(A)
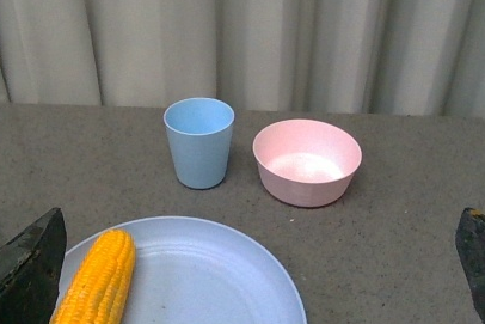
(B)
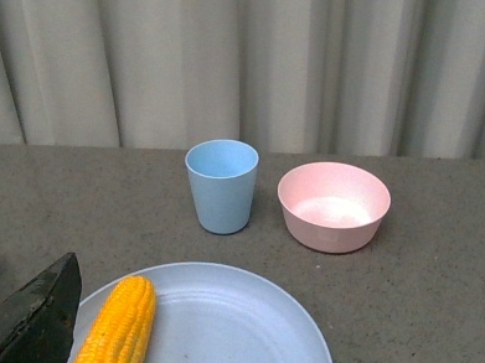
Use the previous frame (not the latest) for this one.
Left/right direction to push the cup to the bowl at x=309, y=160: right.
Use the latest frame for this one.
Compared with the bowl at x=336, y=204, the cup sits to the left in the photo.
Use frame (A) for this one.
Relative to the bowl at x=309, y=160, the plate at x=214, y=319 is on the left in the image.
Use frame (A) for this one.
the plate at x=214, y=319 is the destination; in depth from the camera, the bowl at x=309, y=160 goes closer
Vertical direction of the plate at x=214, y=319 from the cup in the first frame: down
